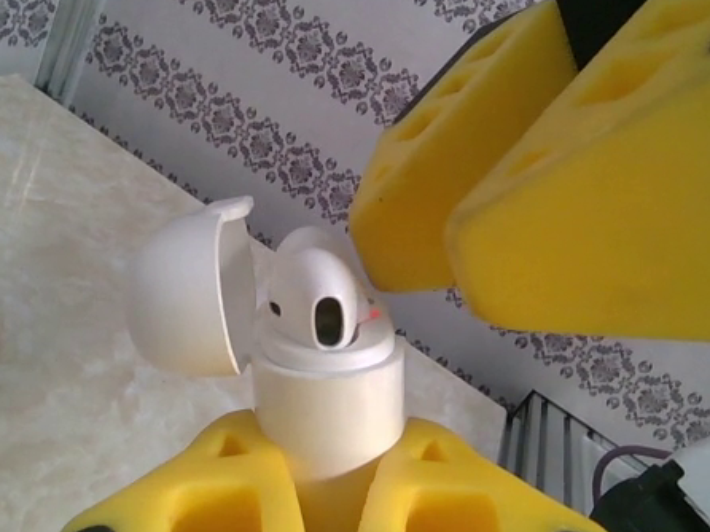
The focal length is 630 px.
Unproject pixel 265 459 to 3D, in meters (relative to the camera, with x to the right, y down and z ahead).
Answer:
(-0.011, 0.023, 0.077)

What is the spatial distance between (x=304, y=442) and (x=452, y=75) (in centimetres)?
8.3

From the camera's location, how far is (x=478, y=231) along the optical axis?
0.08 meters

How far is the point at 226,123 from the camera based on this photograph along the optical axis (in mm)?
767

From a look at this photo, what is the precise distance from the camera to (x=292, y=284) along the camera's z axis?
8.1 centimetres

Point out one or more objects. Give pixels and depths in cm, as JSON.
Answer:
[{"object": "white charging case", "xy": [327, 403], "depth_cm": 7.7}, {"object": "white earbud", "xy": [314, 292], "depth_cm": 7.8}]

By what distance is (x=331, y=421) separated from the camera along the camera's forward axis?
0.255 ft

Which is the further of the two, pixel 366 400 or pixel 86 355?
pixel 86 355

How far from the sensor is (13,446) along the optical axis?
14.17 inches

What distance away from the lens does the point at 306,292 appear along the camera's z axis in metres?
0.08

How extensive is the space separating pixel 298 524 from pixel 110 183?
65.2 centimetres

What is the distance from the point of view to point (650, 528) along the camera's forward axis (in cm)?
38.7

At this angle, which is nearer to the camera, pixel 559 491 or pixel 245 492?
pixel 245 492

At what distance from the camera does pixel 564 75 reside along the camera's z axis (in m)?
0.12

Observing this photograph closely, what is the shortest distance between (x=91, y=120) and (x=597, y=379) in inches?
28.20

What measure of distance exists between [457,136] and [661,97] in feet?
0.17

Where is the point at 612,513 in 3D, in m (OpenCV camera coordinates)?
(0.159, 0.153, 0.401)

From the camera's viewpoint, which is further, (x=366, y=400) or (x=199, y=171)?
(x=199, y=171)
